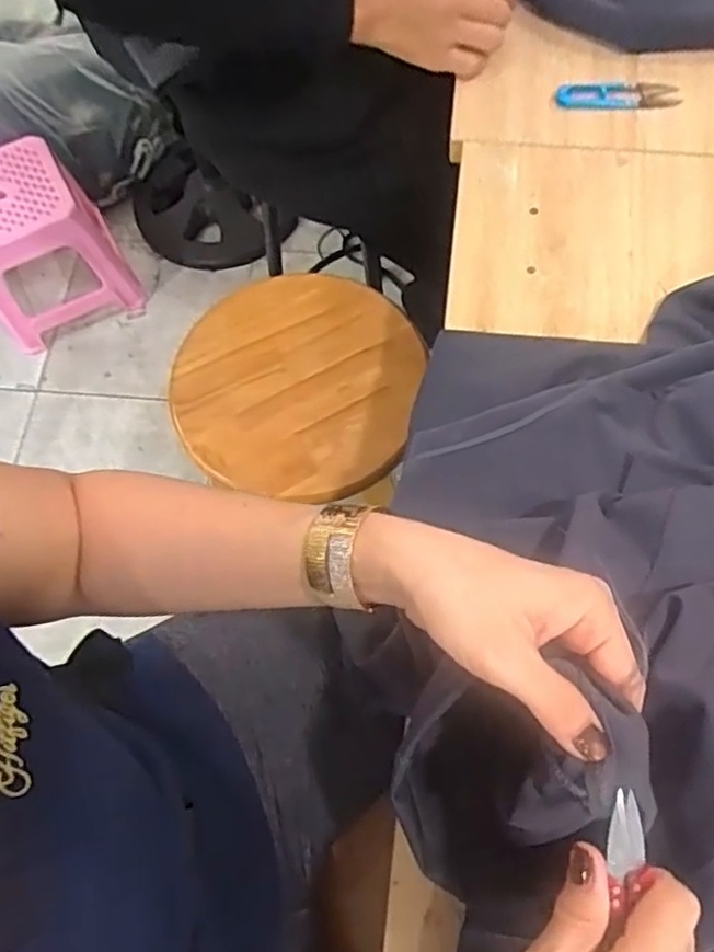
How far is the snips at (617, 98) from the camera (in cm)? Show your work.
Endpoints: (553, 96), (681, 96)
Physical size ≈ 12.6 cm
Apparent size = 681 − 553 = 128 px
Focal length ≈ 720 px
Distance from the camera = focal length × physical size / apparent size = 720 × 12.6 / 128 = 70.9 cm
